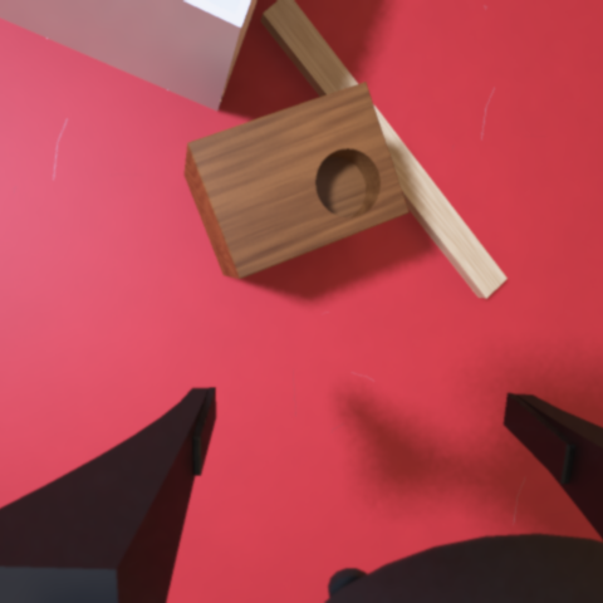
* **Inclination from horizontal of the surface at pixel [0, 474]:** 0 degrees
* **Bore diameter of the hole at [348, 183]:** 3 cm
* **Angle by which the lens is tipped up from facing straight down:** 15 degrees
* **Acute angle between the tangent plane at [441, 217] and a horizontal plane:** 0 degrees
